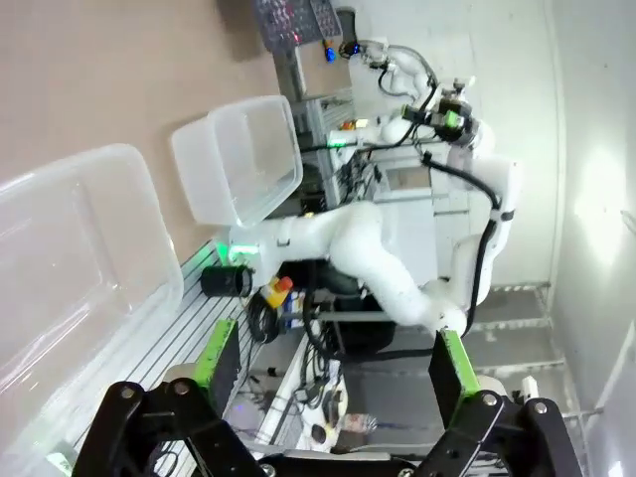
(1) what depth is the spot at pixel (195, 332) at
[cm] Format: JSON
Solution: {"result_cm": 80}
(2) From the camera's viewpoint, is the spot at pixel (416, 224) closer in than the spot at pixel (164, 344)? Format: JSON
Solution: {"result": false}
(3) Please give distance of the spot at pixel (195, 332) from the spot at pixel (555, 373). [cm] Format: JSON
Solution: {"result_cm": 323}
(4) Is the spot at pixel (359, 388) more in the foreground than the spot at pixel (600, 251)? Format: JSON
Solution: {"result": false}
(5) In this picture, how far from the camera is the spot at pixel (507, 271), in cm? Format: JSON
Solution: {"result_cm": 354}
(6) Give me the range from the camera to the spot at pixel (555, 373). [cm] Format: JSON
Solution: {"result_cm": 266}
